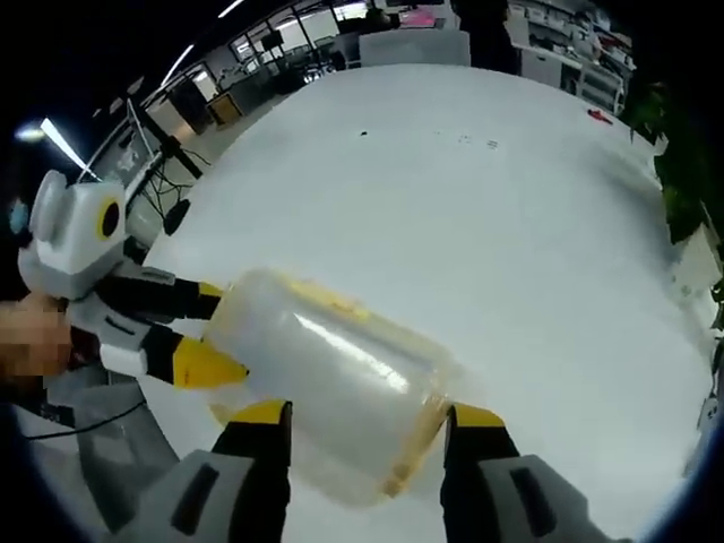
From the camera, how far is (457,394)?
16.5 centimetres

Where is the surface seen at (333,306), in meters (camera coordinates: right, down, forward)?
(-0.028, 0.016, 0.222)

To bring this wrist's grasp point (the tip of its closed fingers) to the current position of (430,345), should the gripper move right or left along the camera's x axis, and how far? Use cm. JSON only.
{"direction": "right", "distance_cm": 4.4}

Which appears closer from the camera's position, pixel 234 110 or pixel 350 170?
pixel 350 170

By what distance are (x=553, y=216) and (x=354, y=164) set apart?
10.88 inches

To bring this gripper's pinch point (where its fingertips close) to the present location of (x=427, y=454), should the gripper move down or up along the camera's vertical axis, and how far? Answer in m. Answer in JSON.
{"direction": "down", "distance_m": 0.073}

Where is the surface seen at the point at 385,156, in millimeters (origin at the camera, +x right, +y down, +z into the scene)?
(31, -192, 305)

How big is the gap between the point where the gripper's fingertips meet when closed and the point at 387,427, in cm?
5.0

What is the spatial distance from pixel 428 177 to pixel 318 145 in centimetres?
22.8

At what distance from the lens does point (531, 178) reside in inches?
9.00

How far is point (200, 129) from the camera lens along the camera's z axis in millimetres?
3598

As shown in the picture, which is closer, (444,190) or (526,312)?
(526,312)

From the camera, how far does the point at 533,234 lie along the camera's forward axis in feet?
0.66

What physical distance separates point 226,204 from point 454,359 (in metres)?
0.44

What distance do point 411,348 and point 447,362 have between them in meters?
0.03

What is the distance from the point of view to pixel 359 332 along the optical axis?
0.665 ft

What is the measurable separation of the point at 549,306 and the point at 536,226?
92 millimetres

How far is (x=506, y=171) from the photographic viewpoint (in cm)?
24.2

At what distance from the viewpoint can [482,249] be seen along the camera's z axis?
0.21 meters

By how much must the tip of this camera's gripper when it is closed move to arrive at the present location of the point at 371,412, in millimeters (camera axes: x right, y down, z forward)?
(-5, 35, 30)

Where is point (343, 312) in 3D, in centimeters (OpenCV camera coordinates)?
(-1.8, 2.1, 21.5)

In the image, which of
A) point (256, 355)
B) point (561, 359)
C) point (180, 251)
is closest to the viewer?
point (561, 359)

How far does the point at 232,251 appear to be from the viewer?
30.8 centimetres

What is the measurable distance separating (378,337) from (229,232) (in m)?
0.29

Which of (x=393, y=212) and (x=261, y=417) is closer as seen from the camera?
(x=261, y=417)

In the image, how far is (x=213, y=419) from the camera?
0.682 feet

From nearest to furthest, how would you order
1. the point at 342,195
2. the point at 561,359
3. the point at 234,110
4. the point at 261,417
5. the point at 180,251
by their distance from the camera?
the point at 261,417
the point at 561,359
the point at 342,195
the point at 180,251
the point at 234,110
